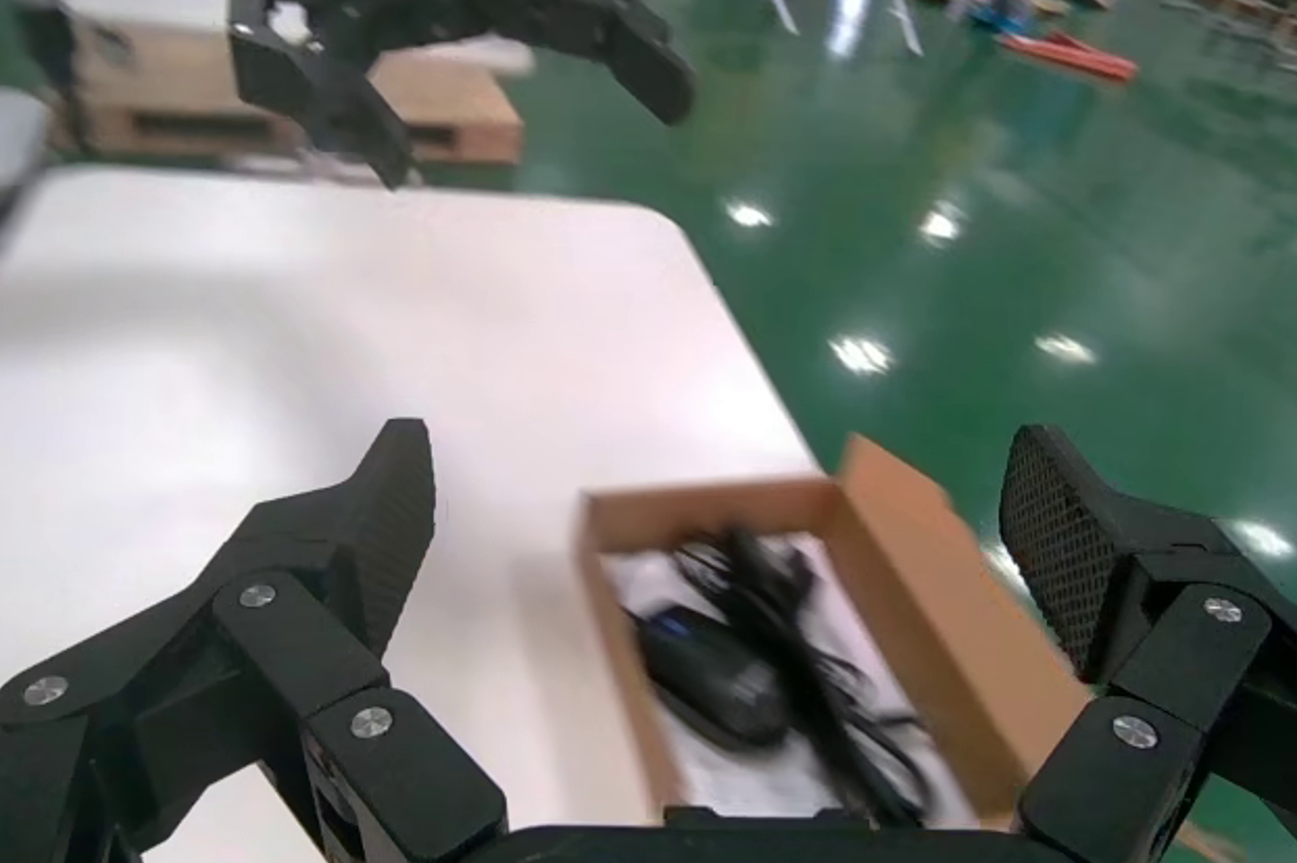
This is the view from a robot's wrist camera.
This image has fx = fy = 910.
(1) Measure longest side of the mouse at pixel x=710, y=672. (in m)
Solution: Approximately 0.105 meters.
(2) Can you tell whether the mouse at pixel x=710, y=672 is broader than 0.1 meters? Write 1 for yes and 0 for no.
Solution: 0
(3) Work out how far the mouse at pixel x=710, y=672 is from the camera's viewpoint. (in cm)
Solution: Approximately 48.3 centimeters.
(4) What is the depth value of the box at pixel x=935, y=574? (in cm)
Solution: Approximately 54.0 centimeters.
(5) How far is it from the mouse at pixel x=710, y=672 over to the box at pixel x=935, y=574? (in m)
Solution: Approximately 0.153 meters.
